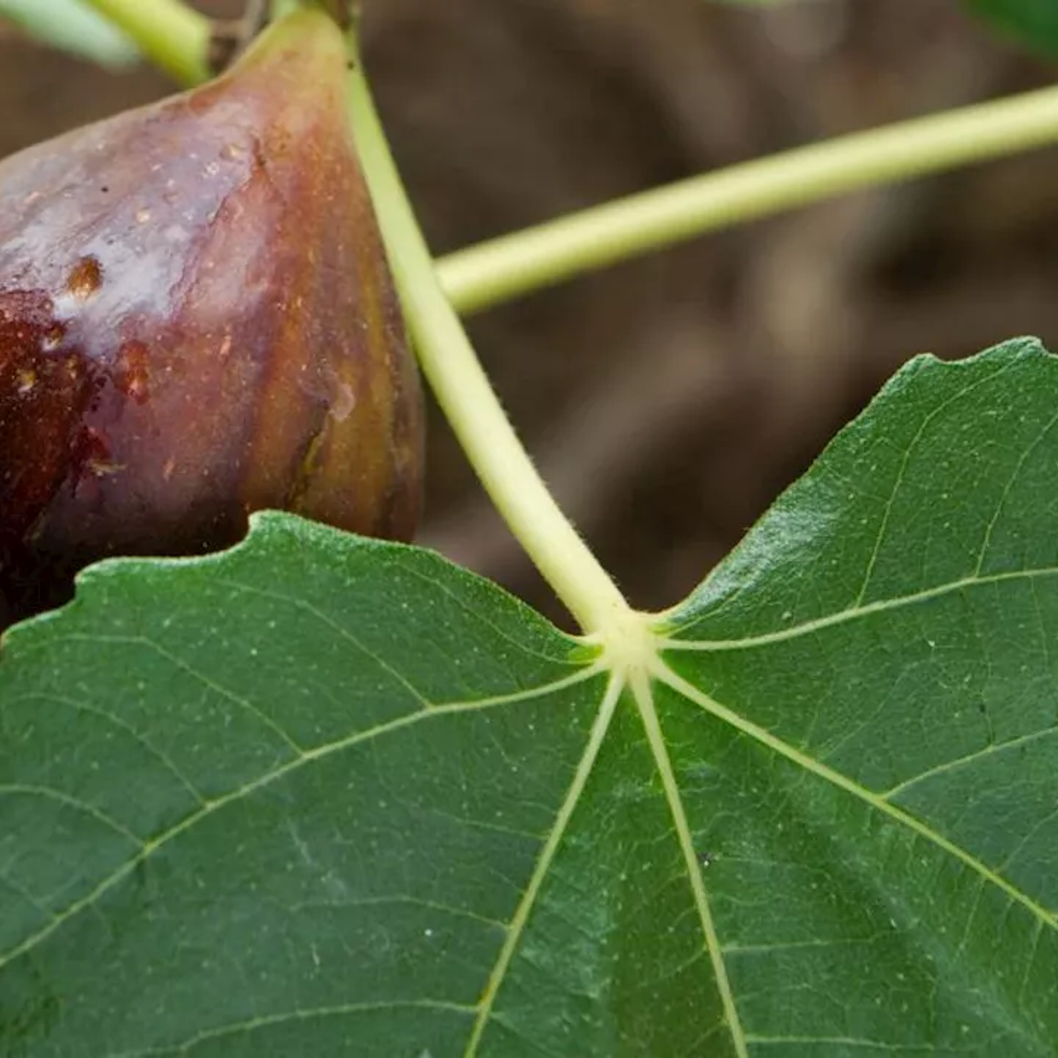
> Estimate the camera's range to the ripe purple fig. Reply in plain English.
Seen from the camera, the ripe purple fig lies at a depth of 0.187 m.
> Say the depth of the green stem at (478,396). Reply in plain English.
Along the camera's viewing axis, the green stem at (478,396) is 0.206 m out.
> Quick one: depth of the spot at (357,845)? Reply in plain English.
Looking through the camera, the spot at (357,845) is about 0.185 m away.
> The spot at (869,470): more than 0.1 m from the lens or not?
yes
